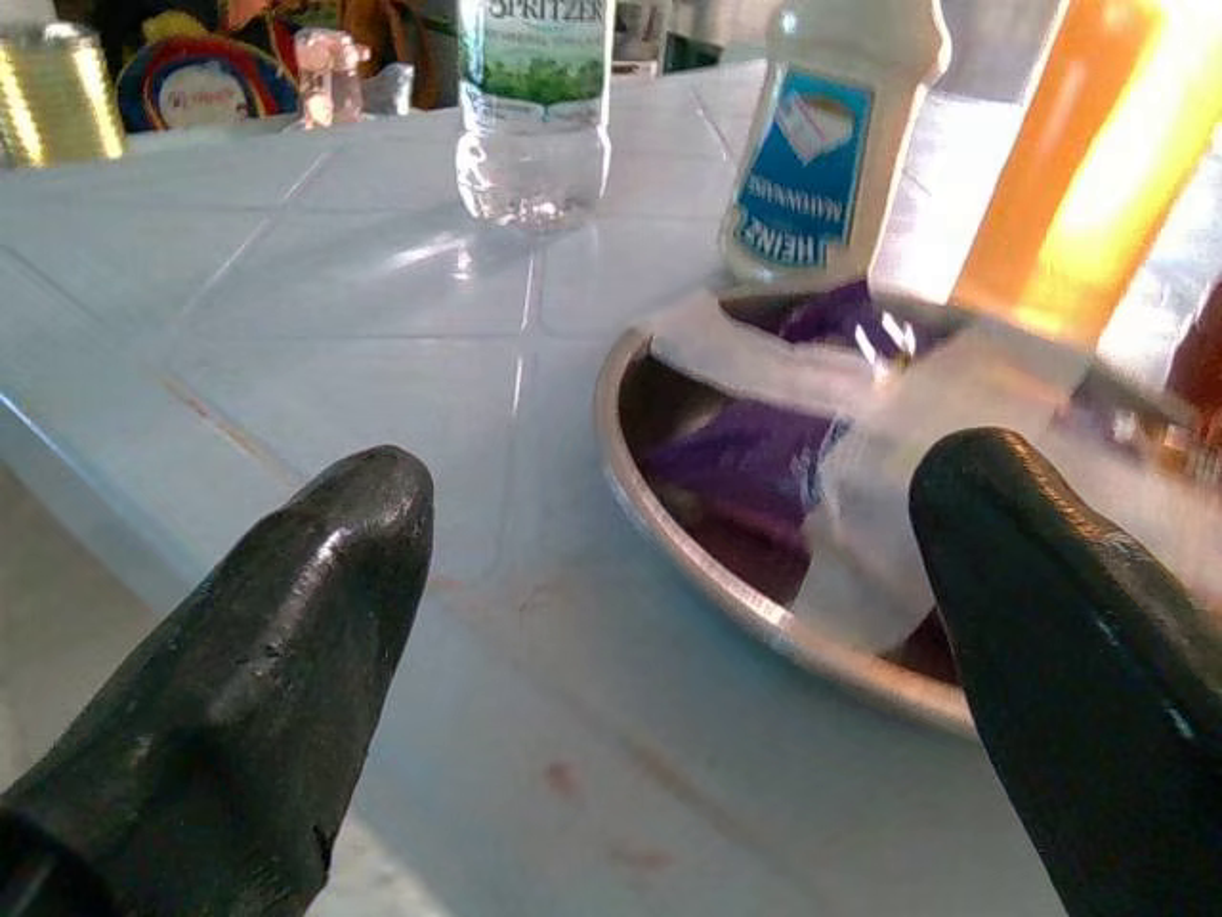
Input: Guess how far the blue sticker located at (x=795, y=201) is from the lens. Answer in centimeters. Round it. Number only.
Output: 27
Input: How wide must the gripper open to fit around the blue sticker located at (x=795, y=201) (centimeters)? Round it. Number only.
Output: 4
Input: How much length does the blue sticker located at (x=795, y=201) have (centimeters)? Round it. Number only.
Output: 6
